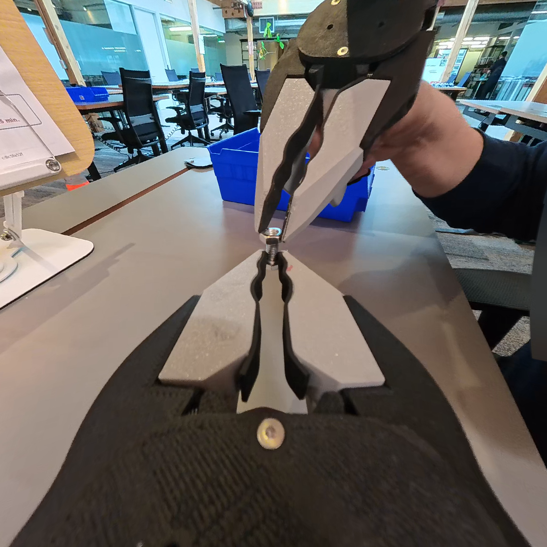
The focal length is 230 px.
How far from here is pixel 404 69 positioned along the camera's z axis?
0.406 feet

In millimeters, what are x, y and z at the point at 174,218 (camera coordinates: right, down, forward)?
(-183, -100, 423)

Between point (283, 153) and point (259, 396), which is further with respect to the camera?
point (259, 396)

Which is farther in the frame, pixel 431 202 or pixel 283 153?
pixel 431 202

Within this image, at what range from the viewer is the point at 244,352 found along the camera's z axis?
72 mm

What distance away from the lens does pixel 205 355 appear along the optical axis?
2.78 inches

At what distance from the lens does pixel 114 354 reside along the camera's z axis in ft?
0.72

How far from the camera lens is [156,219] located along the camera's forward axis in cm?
42.2

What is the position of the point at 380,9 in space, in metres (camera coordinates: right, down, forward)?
(0.061, -0.151, 0.131)

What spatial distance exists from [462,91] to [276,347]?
6.79 metres

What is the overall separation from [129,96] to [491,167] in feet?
10.14

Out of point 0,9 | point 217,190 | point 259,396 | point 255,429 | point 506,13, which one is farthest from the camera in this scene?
point 506,13

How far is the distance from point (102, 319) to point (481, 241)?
2.34m

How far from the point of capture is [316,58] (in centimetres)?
14.0

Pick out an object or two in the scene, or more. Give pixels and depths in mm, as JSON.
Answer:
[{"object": "bolt", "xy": [271, 251], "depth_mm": 141}]

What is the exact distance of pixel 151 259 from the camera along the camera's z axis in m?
0.33

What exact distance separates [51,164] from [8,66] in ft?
0.32

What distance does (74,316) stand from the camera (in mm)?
252
